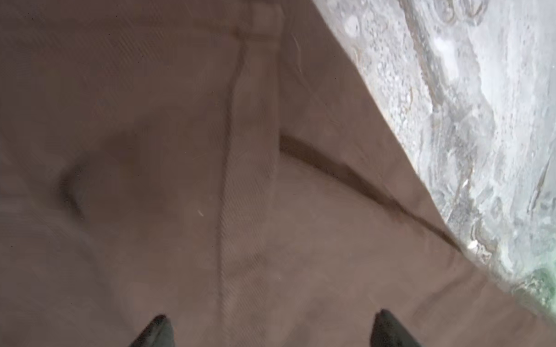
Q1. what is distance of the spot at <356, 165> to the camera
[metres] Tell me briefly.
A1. The spot at <356, 165> is at a depth of 0.192 metres.

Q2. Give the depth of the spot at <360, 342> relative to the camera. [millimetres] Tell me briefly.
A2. Looking through the camera, the spot at <360, 342> is about 230 millimetres away.

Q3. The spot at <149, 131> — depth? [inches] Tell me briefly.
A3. From where the picture was taken, the spot at <149, 131> is about 5.2 inches away.

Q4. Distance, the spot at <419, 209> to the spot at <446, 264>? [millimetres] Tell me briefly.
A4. The distance of the spot at <419, 209> from the spot at <446, 264> is about 66 millimetres.

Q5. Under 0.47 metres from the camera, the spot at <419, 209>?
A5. Yes

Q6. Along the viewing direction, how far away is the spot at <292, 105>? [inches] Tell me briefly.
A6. In this image, the depth of the spot at <292, 105> is roughly 6.4 inches.

